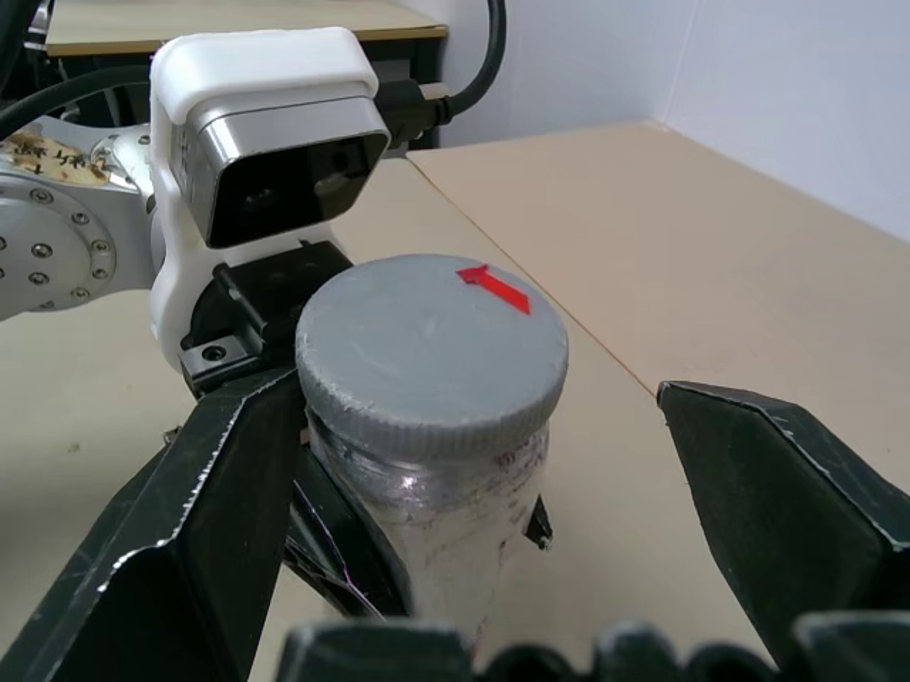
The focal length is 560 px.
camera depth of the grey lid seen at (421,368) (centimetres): 8.7
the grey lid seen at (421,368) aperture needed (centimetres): 4.3
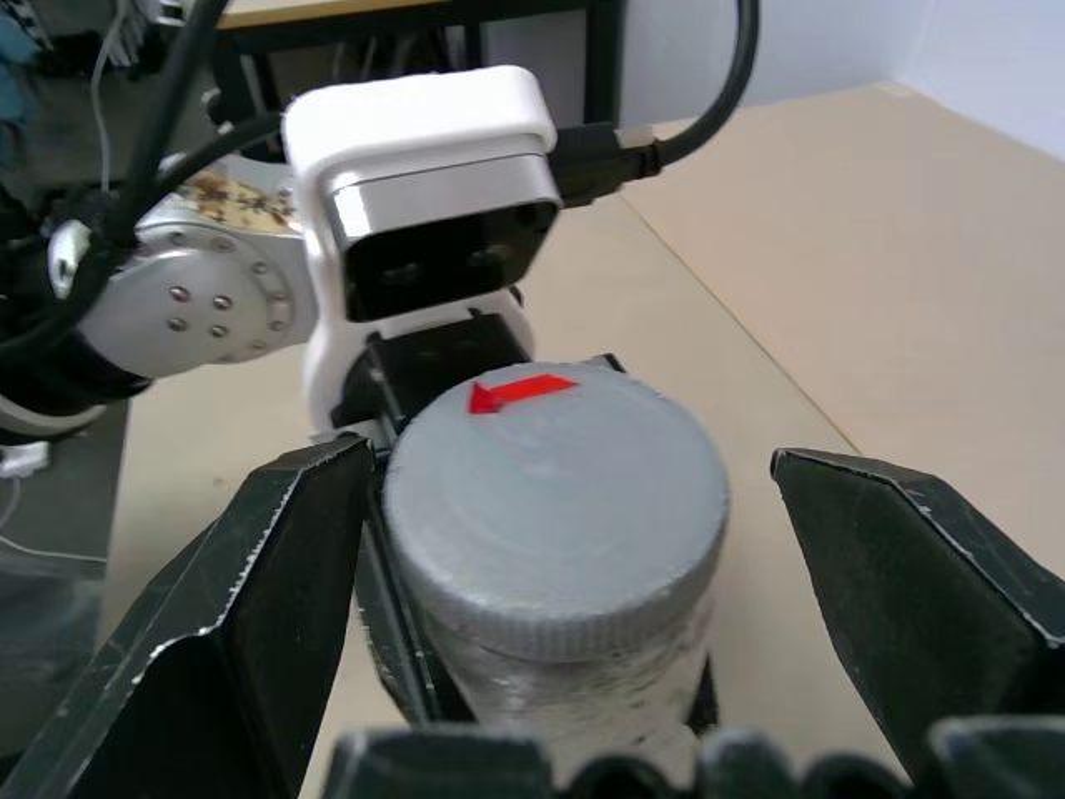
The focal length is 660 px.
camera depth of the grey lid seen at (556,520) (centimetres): 8.2
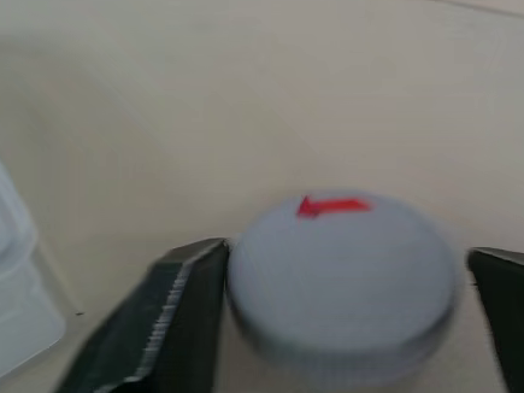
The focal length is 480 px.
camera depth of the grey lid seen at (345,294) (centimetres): 8.8
